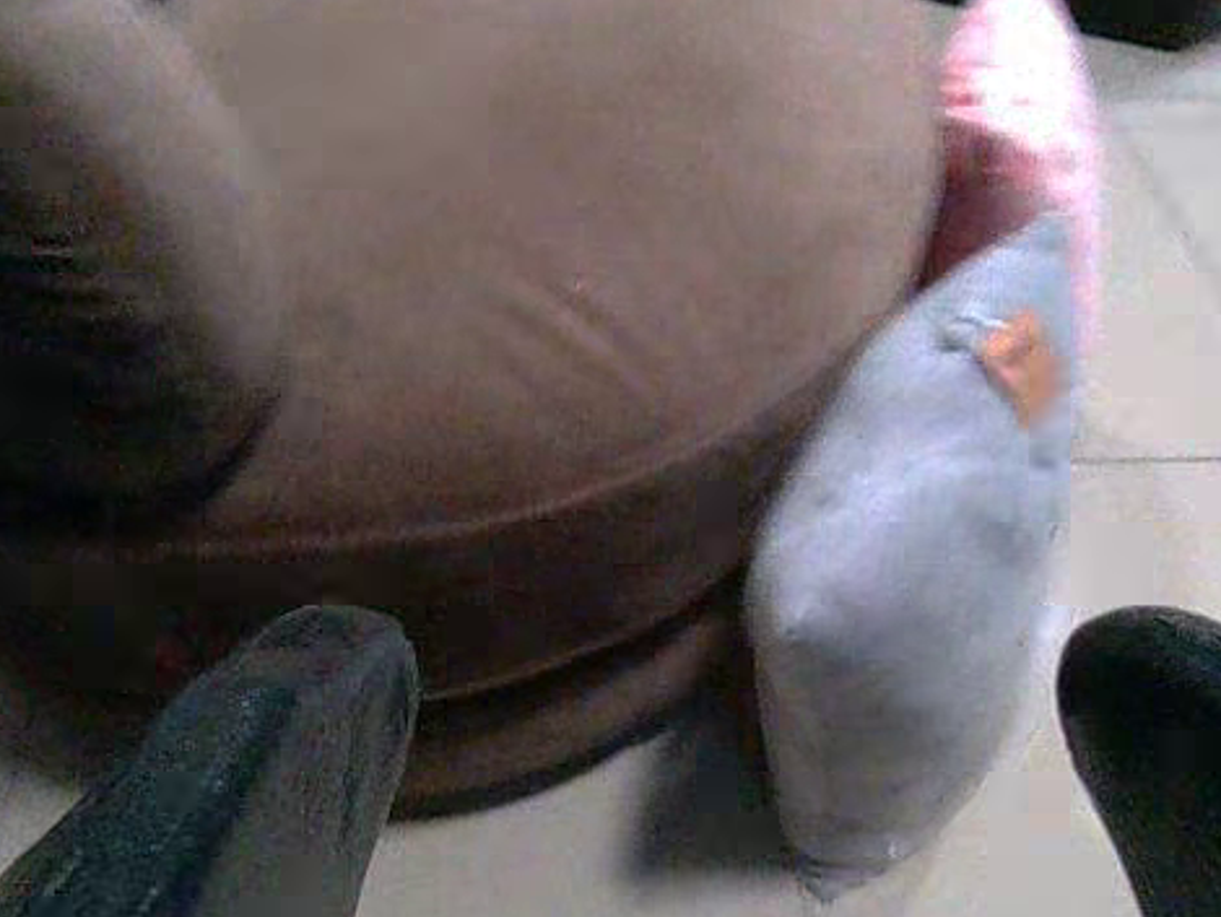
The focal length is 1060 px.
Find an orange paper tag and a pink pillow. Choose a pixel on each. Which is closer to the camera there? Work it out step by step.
Orange paper tag: pixel (1014, 354), depth ≈ 50.9 cm
Pink pillow: pixel (1022, 128), depth ≈ 67.7 cm
Comparison: 50.9 < 67.7
Answer: orange paper tag
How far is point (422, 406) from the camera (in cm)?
48.7
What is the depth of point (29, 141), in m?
0.34
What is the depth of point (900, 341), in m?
0.54
